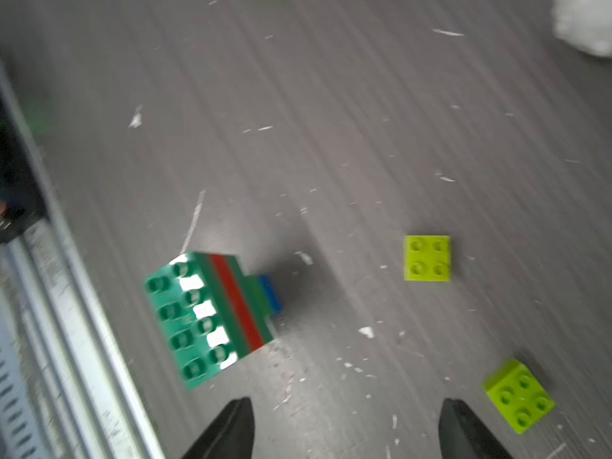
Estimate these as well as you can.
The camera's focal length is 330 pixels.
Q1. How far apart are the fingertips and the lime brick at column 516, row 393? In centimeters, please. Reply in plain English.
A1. Straight-line range from the fingertips to the lime brick at column 516, row 393: 17.6 centimeters.

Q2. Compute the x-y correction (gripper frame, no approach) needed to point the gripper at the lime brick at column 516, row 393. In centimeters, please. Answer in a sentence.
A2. To line the gripper up with the lime brick at column 516, row 393 in its own frame, it should move 10.9 centimeters to the right and 10.4 centimeters down.

